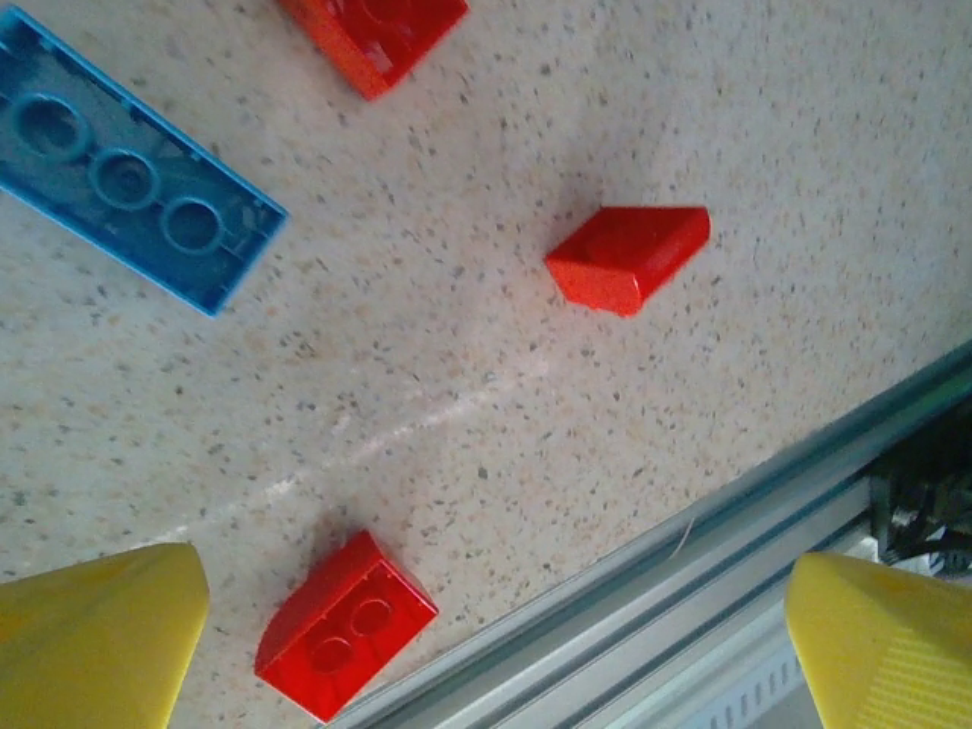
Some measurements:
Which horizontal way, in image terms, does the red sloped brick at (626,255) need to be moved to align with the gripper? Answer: Left
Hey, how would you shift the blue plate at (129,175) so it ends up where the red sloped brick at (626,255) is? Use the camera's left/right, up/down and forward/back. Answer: 0.121 m to the right / 0.010 m down / 0.044 m forward
